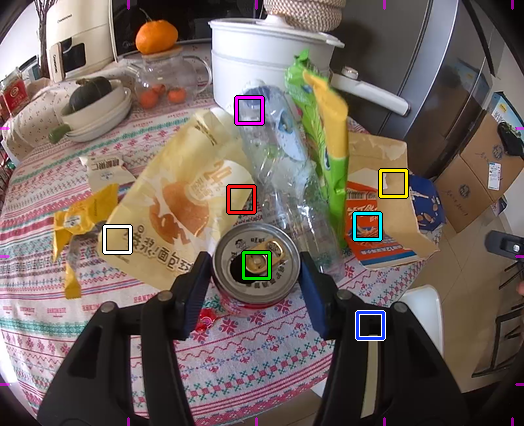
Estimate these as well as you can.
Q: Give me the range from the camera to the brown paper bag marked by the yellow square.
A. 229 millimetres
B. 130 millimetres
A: A.
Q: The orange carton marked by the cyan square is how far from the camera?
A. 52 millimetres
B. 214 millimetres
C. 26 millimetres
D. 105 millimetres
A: B.
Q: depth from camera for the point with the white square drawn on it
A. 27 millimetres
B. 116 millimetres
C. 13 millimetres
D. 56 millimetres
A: B.
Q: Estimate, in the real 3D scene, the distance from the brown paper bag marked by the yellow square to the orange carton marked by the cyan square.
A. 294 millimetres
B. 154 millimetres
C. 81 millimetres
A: C.
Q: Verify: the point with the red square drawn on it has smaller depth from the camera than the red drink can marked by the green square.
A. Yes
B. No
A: B.
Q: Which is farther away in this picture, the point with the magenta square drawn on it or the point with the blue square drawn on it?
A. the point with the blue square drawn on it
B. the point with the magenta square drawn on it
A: B.
